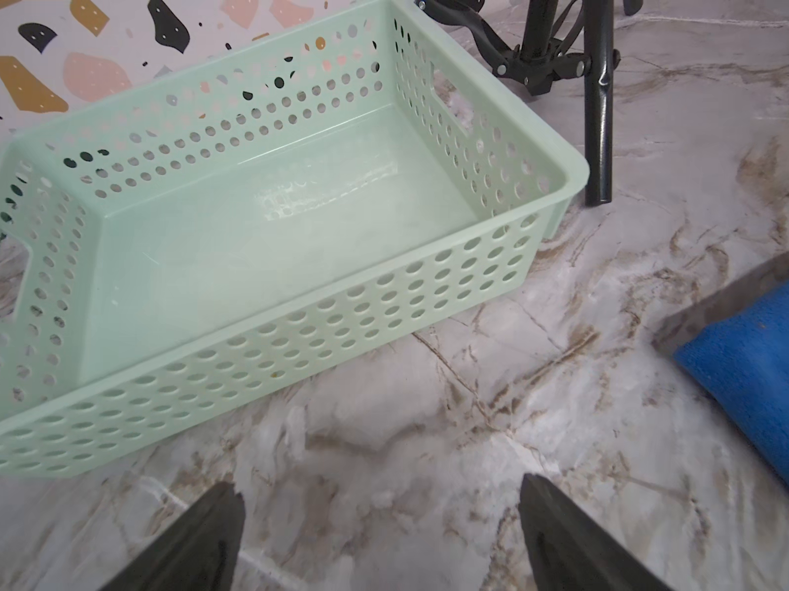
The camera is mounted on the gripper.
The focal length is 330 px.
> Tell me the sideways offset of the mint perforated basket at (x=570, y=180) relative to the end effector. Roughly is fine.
8 cm to the right.
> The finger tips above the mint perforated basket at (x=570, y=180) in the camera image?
No.
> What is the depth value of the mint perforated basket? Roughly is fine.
15 cm.
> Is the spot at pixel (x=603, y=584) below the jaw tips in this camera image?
Yes.
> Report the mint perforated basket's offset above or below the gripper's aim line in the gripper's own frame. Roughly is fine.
7 cm up.
